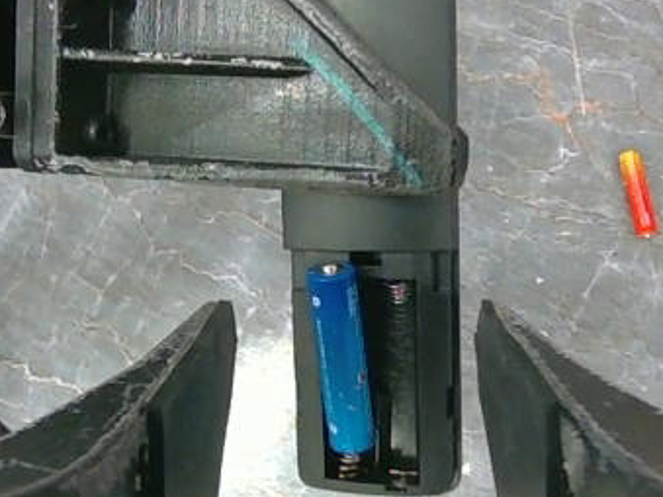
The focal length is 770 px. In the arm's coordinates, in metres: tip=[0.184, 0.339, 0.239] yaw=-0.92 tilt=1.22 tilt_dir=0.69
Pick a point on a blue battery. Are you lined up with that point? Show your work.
Blue battery: at (331, 284)
Spot straight below the gripper: (360, 334)
Offset right in the image ≈ -0.005 m
Offset up in the image ≈ 0.010 m
Image right, in the arm's axes = (cos(yaw), sin(yaw)) = (cos(-0.92), sin(-0.92)) = (0.606, -0.796)
Image up, in the arm's axes = (-sin(yaw), cos(yaw)) = (0.796, 0.606)
Move = offset right · image right + offset up · image up = -0.005 · (0.606, -0.796) + 0.010 · (0.796, 0.606) = (0.005, 0.010) m
Goal = tip + move = (0.184, 0.339) + (0.005, 0.010) = (0.189, 0.349) m
Length of the move = √(0.005² + 0.010²) = 0.011 m
Lined up (within 0.02 m)? 0.011 < 0.02, so yes
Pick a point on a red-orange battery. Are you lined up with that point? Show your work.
Red-orange battery: at (630, 159)
Spot straight below the gripper: (360, 334)
Offset right in the image ≈ 0.113 m
Offset up in the image ≈ 0.124 m
Image right, in the arm's axes = (cos(yaw), sin(yaw)) = (cos(-0.92), sin(-0.92)) = (0.606, -0.796)
Image up, in the arm's axes = (-sin(yaw), cos(yaw)) = (0.796, 0.606)
Move = offset right · image right + offset up · image up = 0.113 · (0.606, -0.796) + 0.124 · (0.796, 0.606) = (0.167, -0.015) m
Goal = tip + move = (0.184, 0.339) + (0.167, -0.015) = (0.351, 0.324) m
Length of the move = √(0.167² + (-0.015)²) = 0.168 m
Lined up (within 0.02 m)? 0.168 ≥ 0.02, so no
